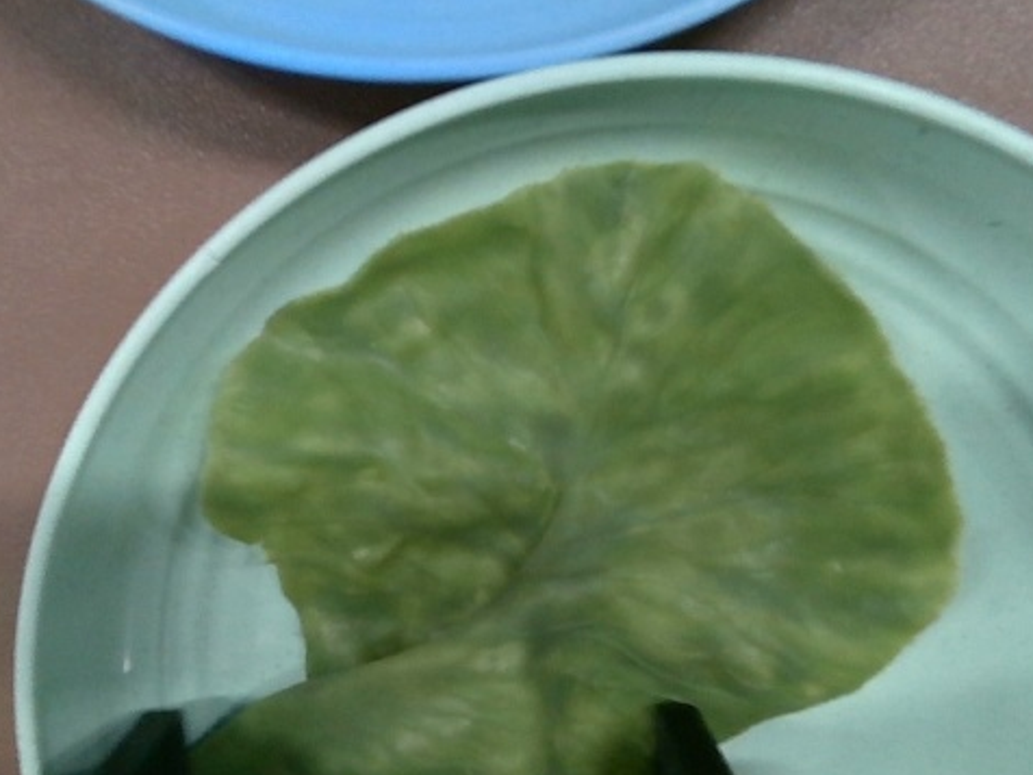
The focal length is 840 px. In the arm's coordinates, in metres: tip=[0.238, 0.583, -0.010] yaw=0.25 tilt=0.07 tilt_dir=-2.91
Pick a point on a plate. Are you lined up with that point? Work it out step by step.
Plate: at (1010, 272)
Going straight down, the gripper lands at: (422, 721)
Offset right in the picture ~ 0.093 m
Offset up in the picture ~ 0.085 m
Picture right, in the arm's axes = (cos(yaw), sin(yaw)) = (cos(0.25), sin(0.25)) = (0.969, 0.247)
Picture up, in the arm's axes = (-sin(yaw), cos(yaw)) = (-0.247, 0.969)
Move = offset right * picture right + offset up * picture up = 0.093 * (0.969, 0.247) + 0.085 * (-0.247, 0.969) = (0.069, 0.105) m
Target = tip + move = (0.238, 0.583) + (0.069, 0.105) = (0.307, 0.688) m
Distance to move = sqrt(0.069**2 + 0.105**2) = 0.126 m
Lined up (within 0.02 m)? 0.126 >= 0.02, so no
